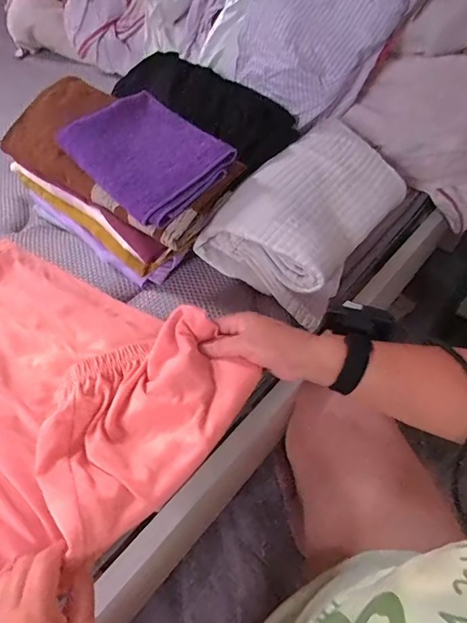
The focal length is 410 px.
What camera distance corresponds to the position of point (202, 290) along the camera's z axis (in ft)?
1.716

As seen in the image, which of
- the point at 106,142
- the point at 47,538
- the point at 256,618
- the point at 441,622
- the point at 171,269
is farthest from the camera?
the point at 256,618

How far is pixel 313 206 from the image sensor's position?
1.635 ft

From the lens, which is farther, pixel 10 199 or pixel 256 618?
pixel 256 618

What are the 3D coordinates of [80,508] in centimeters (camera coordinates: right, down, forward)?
(-12.0, 15.5, 32.6)

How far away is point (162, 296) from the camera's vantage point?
1.704ft

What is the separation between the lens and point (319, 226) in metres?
0.491

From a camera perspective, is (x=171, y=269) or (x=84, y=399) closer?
(x=84, y=399)

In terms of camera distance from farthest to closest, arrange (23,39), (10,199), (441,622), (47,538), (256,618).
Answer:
(23,39) > (256,618) > (10,199) > (47,538) > (441,622)

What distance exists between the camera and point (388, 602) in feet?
0.944

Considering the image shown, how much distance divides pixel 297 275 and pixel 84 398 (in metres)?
0.267

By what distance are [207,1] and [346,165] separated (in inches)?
16.11

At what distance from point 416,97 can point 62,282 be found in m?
0.533

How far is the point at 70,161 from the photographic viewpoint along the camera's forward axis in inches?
18.69

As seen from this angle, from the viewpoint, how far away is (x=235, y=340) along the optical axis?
41.9 centimetres

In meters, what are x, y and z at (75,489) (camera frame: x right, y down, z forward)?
(-0.129, 0.145, 0.338)

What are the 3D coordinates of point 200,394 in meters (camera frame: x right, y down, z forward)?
(-0.032, 0.080, 0.401)

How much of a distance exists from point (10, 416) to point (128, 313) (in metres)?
0.162

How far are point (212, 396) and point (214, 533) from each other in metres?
0.514

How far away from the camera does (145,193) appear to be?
0.449 metres

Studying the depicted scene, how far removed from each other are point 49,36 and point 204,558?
3.476 feet

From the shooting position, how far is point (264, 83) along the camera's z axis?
1.807 ft

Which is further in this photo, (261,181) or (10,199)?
(10,199)
